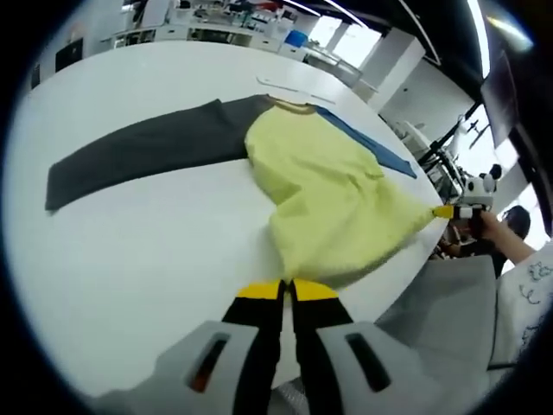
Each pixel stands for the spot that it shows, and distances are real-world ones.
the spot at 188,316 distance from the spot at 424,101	219.3 inches
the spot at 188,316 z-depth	4.6 inches
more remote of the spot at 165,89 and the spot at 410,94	the spot at 410,94
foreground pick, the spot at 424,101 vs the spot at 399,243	the spot at 399,243
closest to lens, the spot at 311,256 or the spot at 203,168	the spot at 311,256
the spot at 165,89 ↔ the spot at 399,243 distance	21.3 inches
